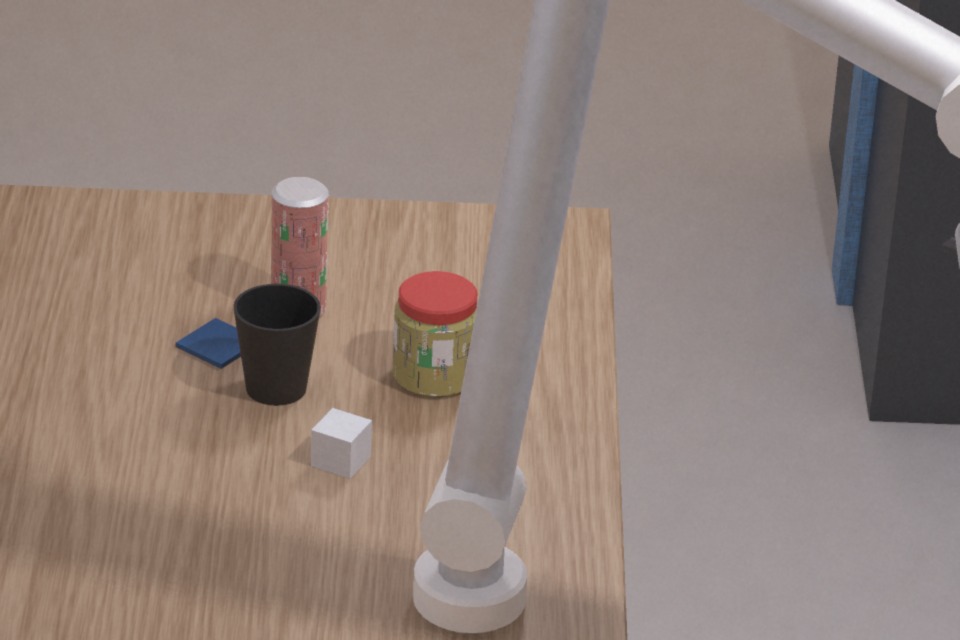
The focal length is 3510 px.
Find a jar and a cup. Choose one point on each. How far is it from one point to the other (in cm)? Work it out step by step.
Jar: pixel (433, 332), depth ≈ 318.7 cm
Cup: pixel (276, 341), depth ≈ 316.0 cm
Gap in the image plane ≈ 14.1 cm
Depth gap = 318.7 − 316.0 = 2.7 cm
Distance = √(gap in the image plane² + depth gap²) = √(14.1² + 2.7²) = 14.4 cm
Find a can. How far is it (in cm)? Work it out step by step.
Pixel: (300, 235)
Edges: (271, 245), (327, 246)
Size in the image = √((327 − 271)² + (246 − 245)²) = 56 px
Real size ≈ 5.2 cm
Distance from the camera = focal length × real size ÷ size in the image = 3510 × 5.2 ÷ 56 = 325.9 cm
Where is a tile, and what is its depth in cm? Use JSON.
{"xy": [212, 343], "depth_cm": 328.3}
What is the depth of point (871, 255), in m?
4.68
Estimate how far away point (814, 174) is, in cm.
517.8
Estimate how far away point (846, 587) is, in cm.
433.0
